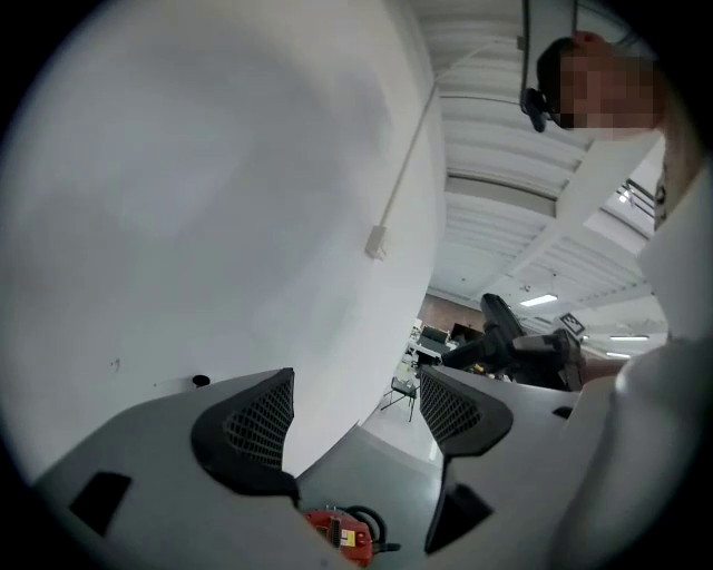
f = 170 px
Tell me the distance from the viewpoint to pixel (x=218, y=161).
About 0.149 meters.

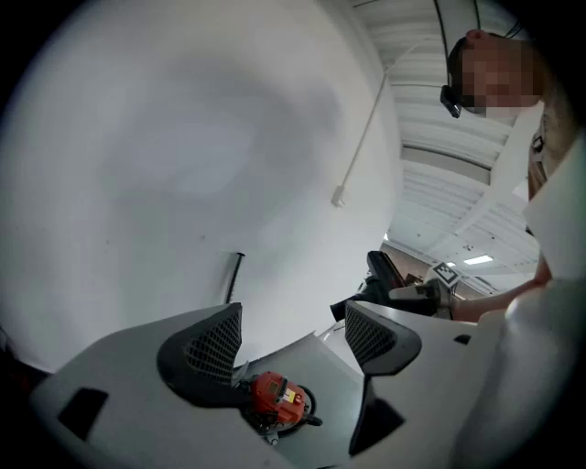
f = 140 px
Tell me the distance from the viewpoint to pixel (x=260, y=114).
About 0.314 meters.

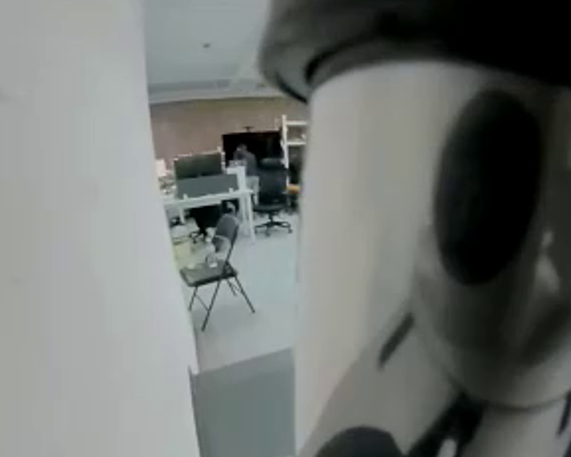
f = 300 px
Tell me the distance from the viewpoint to pixel (x=109, y=357).
About 0.467 meters.

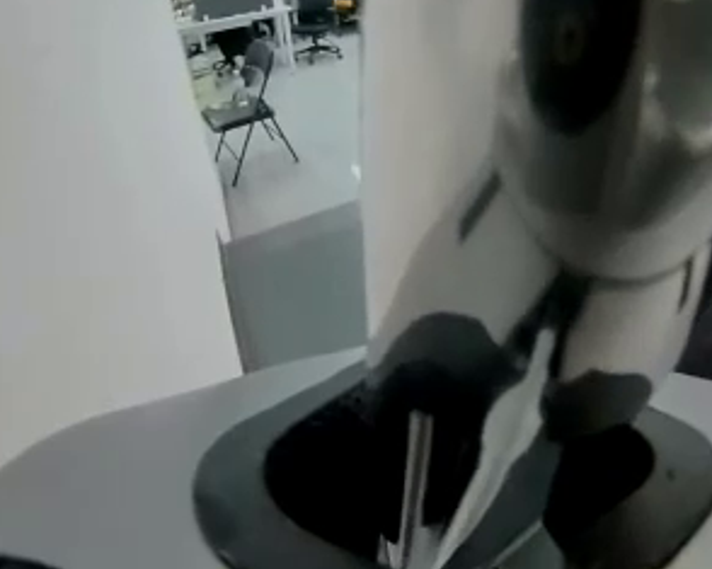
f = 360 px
Tell me the distance from the viewpoint to pixel (x=243, y=253).
About 1.434 meters.

